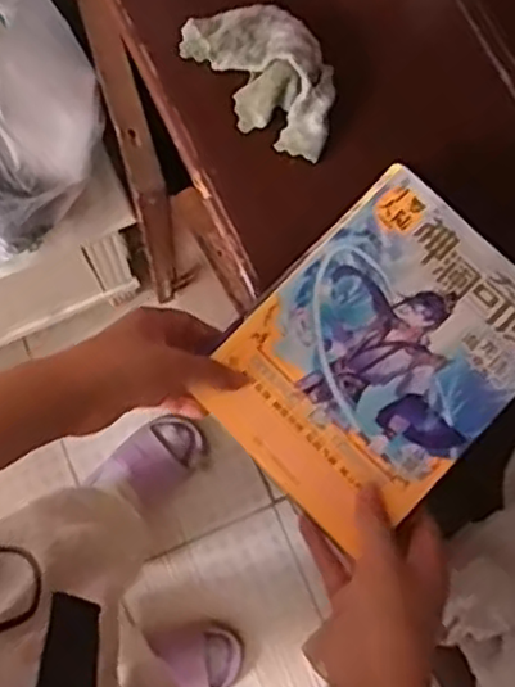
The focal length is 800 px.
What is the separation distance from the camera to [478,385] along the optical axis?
0.580m

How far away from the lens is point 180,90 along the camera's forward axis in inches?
25.28

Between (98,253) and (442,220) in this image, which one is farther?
(98,253)

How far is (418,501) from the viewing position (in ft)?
1.838

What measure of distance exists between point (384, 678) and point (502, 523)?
6.97 inches

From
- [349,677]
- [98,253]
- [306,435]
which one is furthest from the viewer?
[98,253]

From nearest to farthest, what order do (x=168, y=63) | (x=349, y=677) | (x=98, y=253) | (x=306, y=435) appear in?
(x=349, y=677) < (x=306, y=435) < (x=168, y=63) < (x=98, y=253)

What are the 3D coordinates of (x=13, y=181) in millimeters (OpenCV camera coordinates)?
(-221, -146, 703)

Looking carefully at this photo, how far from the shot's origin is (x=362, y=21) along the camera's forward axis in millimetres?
635

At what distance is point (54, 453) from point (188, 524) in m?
0.262

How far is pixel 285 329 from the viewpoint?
0.585 metres

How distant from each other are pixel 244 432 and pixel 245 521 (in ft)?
2.753

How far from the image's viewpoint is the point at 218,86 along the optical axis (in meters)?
0.635

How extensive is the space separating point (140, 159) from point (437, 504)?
1.214 feet

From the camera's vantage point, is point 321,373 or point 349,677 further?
point 321,373

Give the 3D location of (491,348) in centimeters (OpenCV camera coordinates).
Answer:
(16.3, 0.2, 58.5)

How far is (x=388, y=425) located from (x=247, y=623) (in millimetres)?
896

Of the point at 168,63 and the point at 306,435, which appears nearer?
the point at 306,435

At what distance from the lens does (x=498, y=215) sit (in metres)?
0.682

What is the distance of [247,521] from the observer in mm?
1381

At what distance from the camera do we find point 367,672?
47.2cm

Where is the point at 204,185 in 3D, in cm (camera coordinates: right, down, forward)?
(-4.2, -12.7, 63.3)

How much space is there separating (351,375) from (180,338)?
0.123 metres
